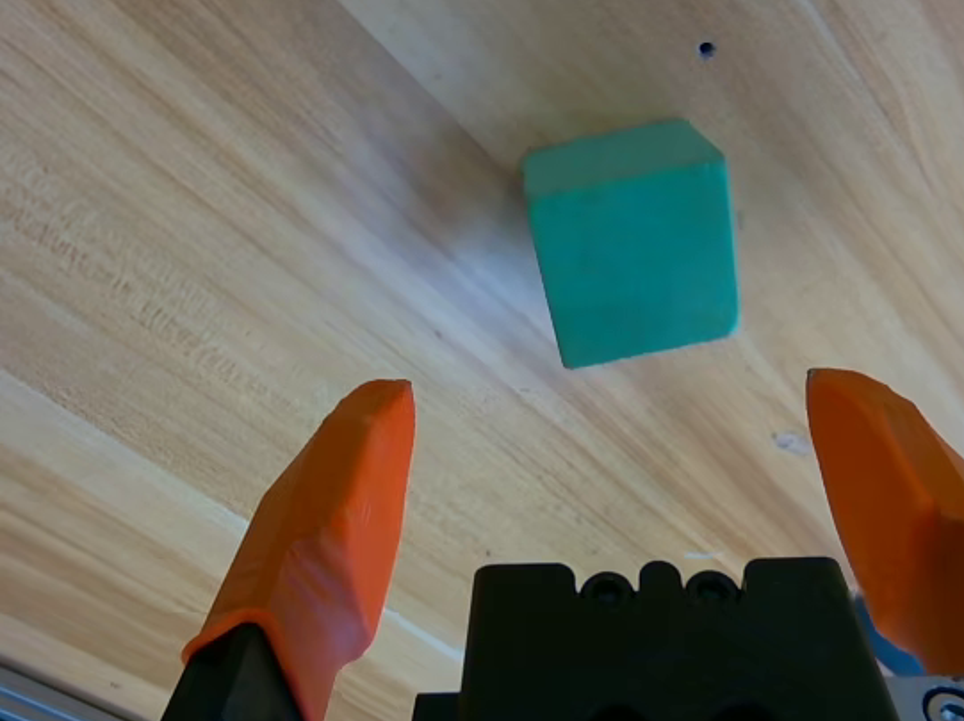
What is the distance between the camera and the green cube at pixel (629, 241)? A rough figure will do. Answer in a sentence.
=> From the lens, the green cube at pixel (629, 241) is about 14 centimeters away.
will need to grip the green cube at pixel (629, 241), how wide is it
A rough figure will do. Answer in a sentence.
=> In reality, the green cube at pixel (629, 241) is 4 centimeters wide.
